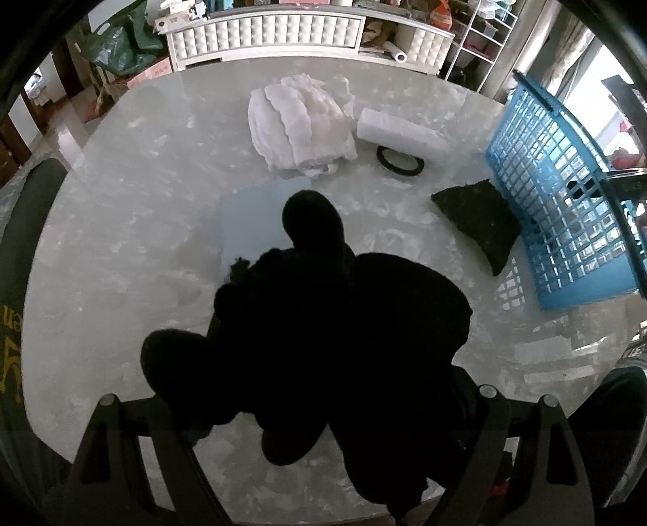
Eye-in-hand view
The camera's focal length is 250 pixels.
Which object lies further away from the lens, the spot at (262,479) or the spot at (366,92)?

the spot at (366,92)

Please give distance of the spot at (366,92) from the spot at (201,447).

40.4 centimetres

distance camera the spot at (410,172)

20.5 centimetres

How far is the spot at (201,447) from where the picture was taken?

11.4 centimetres

The spot at (170,239) and the spot at (434,149): which is further from the camera?

the spot at (434,149)

How far away from the viewer does the spot at (317,81) sit?

25.6 centimetres

What is the Euclidean distance between the spot at (410,172) and the spot at (434,149)?

3.5 centimetres

